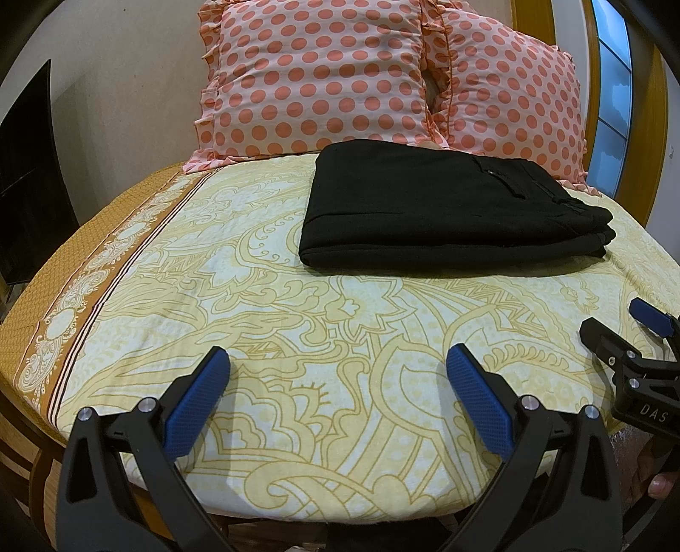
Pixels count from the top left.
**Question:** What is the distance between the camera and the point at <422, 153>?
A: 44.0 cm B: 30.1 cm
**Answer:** B: 30.1 cm

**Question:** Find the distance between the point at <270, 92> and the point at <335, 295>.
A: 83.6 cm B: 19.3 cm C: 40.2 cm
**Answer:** C: 40.2 cm

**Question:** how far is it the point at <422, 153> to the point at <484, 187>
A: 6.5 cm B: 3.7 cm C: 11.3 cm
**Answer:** C: 11.3 cm

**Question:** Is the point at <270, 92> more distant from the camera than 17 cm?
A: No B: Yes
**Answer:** B: Yes

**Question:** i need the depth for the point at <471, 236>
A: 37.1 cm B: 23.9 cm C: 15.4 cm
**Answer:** C: 15.4 cm

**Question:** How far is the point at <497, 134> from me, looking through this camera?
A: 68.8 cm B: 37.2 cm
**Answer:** B: 37.2 cm

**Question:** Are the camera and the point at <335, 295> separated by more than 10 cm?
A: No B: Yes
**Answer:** B: Yes

